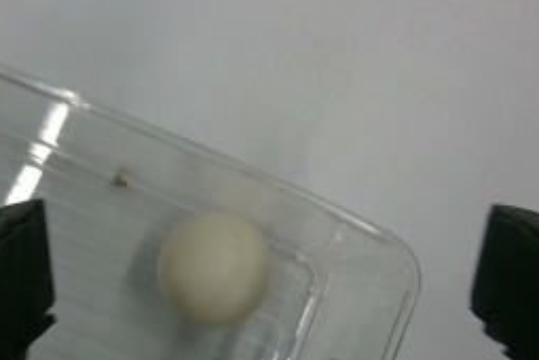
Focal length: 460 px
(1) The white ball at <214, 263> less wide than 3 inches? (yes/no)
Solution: Yes
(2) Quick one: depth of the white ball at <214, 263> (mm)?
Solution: 155 millimeters
